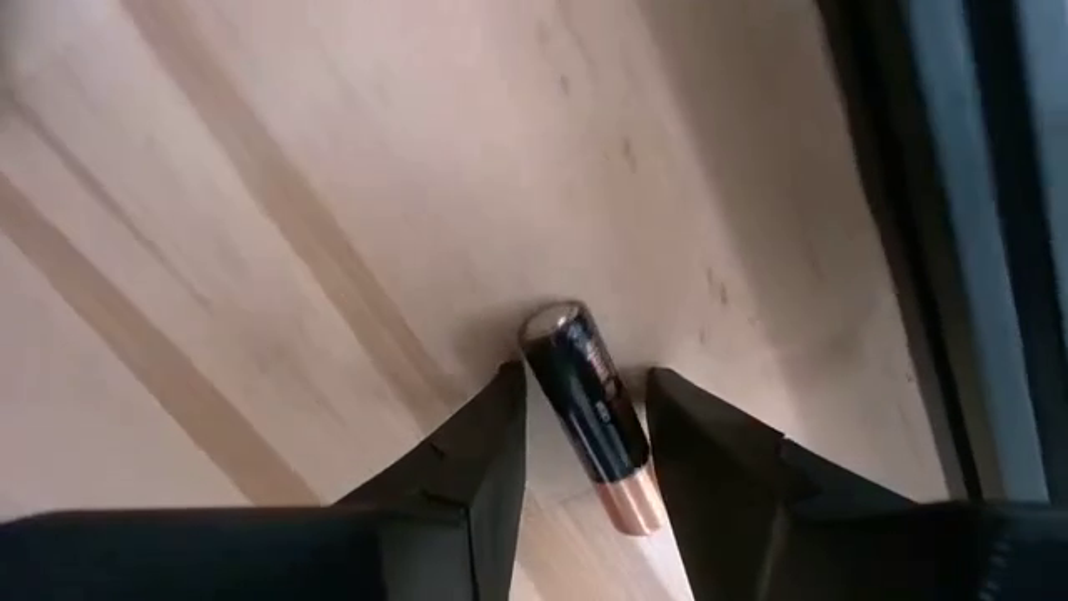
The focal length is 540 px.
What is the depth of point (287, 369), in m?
0.101
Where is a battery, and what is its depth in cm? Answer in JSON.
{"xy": [561, 343], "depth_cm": 9.2}
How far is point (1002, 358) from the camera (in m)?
0.095
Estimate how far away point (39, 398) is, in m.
0.103
